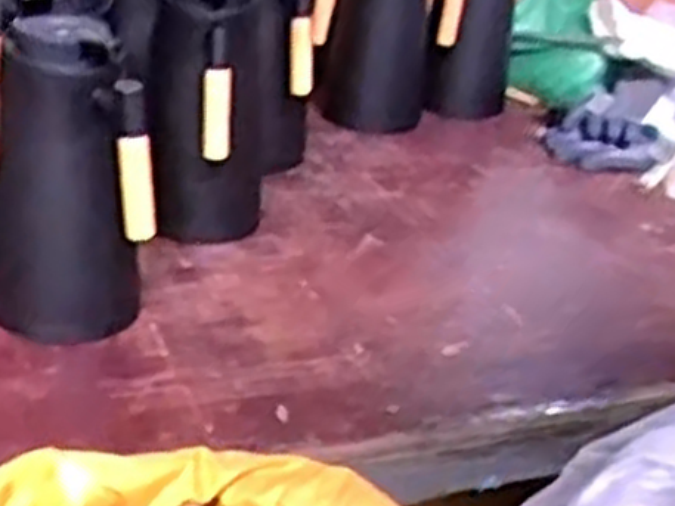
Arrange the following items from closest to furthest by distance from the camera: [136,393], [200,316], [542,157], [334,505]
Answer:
[334,505] < [136,393] < [200,316] < [542,157]

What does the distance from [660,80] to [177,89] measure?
2.056ft

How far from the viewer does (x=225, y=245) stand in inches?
45.32

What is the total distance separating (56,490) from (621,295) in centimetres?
59.9

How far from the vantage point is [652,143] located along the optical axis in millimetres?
1364

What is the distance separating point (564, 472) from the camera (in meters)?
0.943

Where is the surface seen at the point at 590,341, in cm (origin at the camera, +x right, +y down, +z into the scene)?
(22.0, 7.8, 101.6)

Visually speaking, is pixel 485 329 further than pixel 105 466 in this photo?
Yes

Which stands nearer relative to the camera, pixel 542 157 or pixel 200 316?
pixel 200 316

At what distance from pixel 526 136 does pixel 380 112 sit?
0.179 m

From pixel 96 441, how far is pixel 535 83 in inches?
35.06

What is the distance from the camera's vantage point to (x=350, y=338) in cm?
100.5

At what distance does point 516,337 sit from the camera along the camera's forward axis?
101.2 cm

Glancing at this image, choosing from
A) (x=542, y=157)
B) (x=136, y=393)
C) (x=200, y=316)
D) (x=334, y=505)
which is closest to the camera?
(x=334, y=505)

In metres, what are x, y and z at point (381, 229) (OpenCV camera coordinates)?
(0.046, -0.024, 1.205)

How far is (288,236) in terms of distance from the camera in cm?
116.7

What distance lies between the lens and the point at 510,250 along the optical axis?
115.2 cm

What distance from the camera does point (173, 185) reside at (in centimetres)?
111.8

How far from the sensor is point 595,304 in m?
1.074

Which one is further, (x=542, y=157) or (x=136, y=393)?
(x=542, y=157)

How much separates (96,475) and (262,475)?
11.2 centimetres

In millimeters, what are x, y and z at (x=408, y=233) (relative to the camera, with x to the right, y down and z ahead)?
(72, -19, 1197)

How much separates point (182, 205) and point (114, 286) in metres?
0.162
